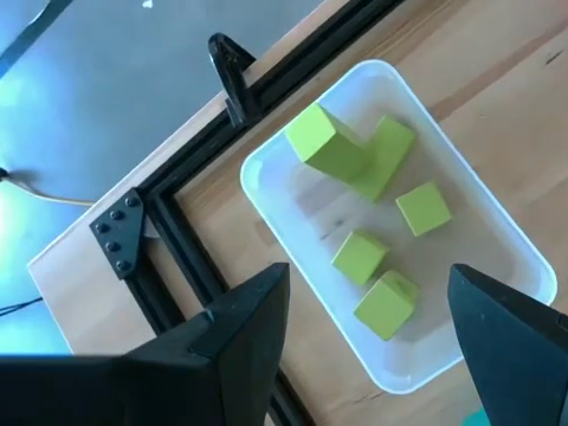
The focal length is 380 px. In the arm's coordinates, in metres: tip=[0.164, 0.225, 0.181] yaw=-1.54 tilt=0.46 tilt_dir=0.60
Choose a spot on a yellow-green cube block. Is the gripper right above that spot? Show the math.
Yellow-green cube block: at (360, 255)
Where the gripper would land: (420, 248)
Error right in the image ≈ -0.041 m
Error up in the image ≈ -0.003 m
Image right, in the arm's axes = (cos(yaw), sin(yaw)) = (cos(-1.54), sin(-1.54)) = (0.031, -1.000)
Image up, in the arm's axes = (-sin(yaw), cos(yaw)) = (1.000, 0.031)
Move = error right × image right + error up × image up = -0.041 × (0.031, -1.000) + (-0.003) × (1.000, 0.031) = (-0.004, 0.041) m
Goal = tip + move = (0.164, 0.225) + (-0.004, 0.041) = (0.160, 0.266) m
Length of the move = √((-0.004)² + 0.041²) = 0.041 m
Lined up (within 0.02 m)? 0.041 ≥ 0.02, so no
